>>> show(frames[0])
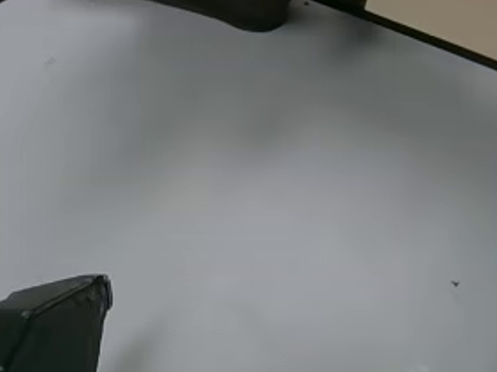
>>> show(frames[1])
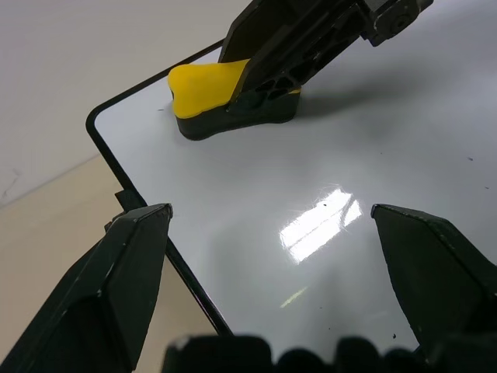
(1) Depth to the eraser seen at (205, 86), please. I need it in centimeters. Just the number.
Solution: 15.9
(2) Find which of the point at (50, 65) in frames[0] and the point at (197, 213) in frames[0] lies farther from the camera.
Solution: point at (50, 65) in frames[0]
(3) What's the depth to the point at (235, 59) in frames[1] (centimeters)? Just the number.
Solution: 17.1
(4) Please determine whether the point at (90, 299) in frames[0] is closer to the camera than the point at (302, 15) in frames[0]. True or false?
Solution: True.
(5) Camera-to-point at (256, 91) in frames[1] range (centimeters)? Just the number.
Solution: 14.6
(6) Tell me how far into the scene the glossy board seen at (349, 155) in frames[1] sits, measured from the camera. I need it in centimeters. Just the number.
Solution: 16.1
